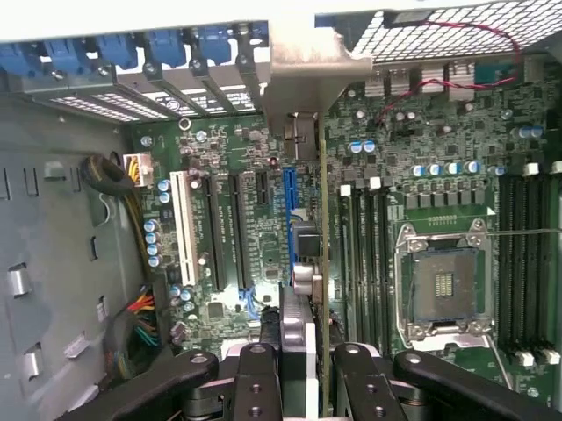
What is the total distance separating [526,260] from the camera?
267 millimetres

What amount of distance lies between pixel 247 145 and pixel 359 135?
8.4cm

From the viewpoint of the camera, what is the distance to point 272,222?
266 millimetres

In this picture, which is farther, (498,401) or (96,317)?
(96,317)

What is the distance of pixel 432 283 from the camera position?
0.887ft

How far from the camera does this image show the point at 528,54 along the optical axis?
0.722 feet

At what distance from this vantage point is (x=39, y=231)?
0.165 metres

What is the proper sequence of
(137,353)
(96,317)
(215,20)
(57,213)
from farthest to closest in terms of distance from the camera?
(137,353)
(96,317)
(57,213)
(215,20)

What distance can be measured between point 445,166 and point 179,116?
0.653ft

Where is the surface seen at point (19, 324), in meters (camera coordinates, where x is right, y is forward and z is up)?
(-0.114, 0.149, -0.048)

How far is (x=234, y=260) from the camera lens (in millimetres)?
269

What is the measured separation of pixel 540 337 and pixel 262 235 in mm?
236

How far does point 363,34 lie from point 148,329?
0.755 feet

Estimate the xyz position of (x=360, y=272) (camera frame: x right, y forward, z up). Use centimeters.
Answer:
(6.2, 26.9, -4.5)

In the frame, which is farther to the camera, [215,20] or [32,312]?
[32,312]

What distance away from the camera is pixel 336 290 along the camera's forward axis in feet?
0.891

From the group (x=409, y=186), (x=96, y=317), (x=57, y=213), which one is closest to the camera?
(x=57, y=213)

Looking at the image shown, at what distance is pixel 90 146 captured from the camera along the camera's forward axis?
214 mm

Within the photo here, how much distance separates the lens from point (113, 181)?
8.18 inches

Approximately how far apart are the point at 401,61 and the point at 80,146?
0.205 m

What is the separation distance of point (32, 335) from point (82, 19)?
5.36 inches

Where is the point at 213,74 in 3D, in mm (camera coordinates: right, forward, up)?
(-30, 157, 63)

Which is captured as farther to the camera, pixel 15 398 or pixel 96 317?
pixel 96 317
